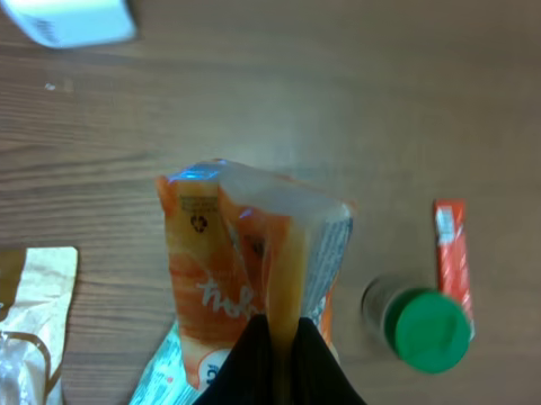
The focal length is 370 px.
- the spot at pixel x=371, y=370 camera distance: 14 inches
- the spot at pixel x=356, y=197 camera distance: 15 inches
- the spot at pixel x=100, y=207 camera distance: 14 inches
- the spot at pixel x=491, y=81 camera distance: 15 inches
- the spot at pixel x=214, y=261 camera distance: 4 inches
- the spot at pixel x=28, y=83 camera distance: 14 inches
